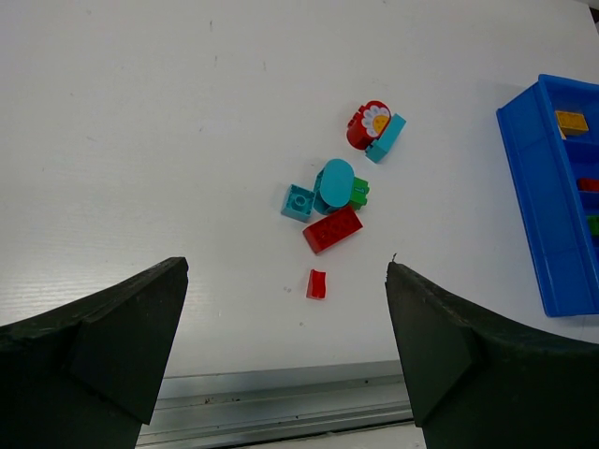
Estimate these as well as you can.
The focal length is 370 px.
**Question:** check: width of the red lego at (342, 224) < 1.7 cm? True or false?
**Answer:** False.

**Question:** How long is the red lego at (342, 224), measured along its longest visible side, in centimeters?
**Answer:** ~6.7 cm.

**Question:** Is the red lego at (342, 224) nearer to the camera than the blue tray at (547, 163), or the other way round?
**Answer:** The red lego.

